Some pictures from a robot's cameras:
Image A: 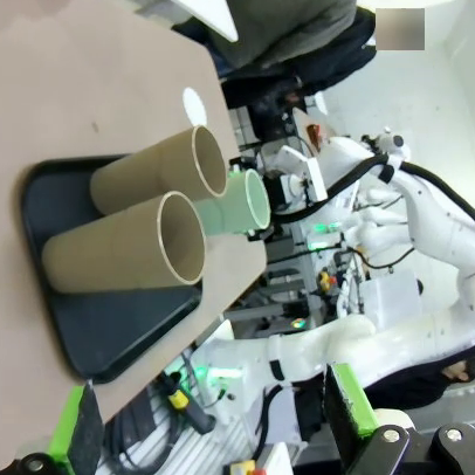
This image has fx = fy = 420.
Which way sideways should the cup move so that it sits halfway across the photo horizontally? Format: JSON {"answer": "right"}
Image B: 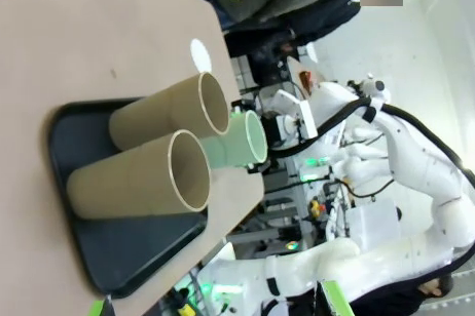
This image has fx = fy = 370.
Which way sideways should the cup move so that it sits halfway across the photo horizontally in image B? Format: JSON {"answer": "right"}
